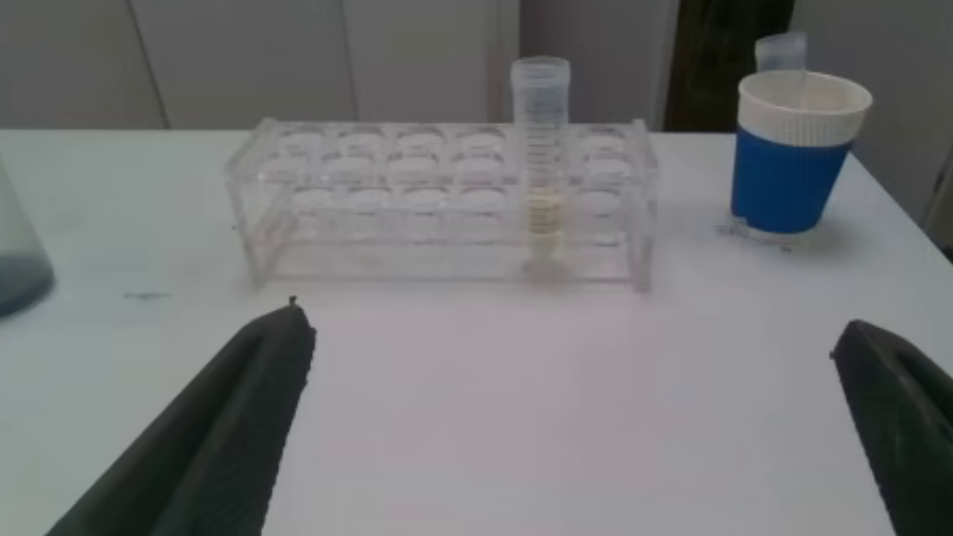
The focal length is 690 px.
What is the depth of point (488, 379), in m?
0.351
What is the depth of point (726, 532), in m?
0.280
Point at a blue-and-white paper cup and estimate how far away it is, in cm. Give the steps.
Location: (811, 118)
Endpoints: (795, 241), (806, 74)
Apparent span = √((806 - 795)² + (241 - 74)²) = 167 px
True span ≈ 10.5 cm
Distance from the camera = focal length × true span / apparent span = 690 × 10.5 / 167 = 43.4 cm
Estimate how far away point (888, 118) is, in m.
1.480
